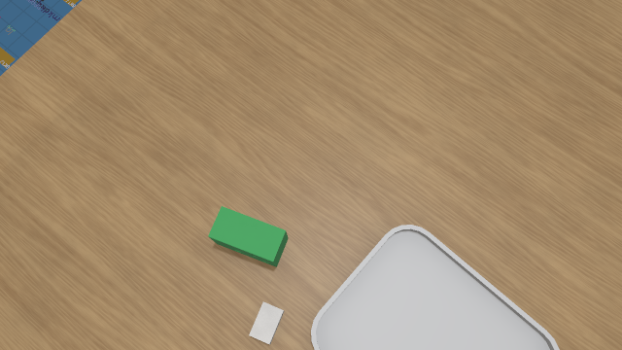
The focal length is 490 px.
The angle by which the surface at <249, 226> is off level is 0 degrees.
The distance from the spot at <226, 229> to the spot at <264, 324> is 11 centimetres.
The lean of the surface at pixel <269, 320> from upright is 90 degrees.
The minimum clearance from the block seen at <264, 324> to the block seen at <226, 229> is 4 centimetres.
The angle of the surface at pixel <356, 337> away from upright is 90 degrees.
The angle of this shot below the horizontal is 73 degrees.
